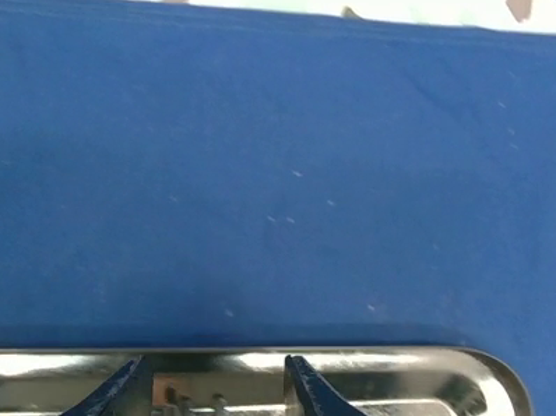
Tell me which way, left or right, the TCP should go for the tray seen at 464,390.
Right
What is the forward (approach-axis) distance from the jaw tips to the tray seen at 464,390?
0.7 in
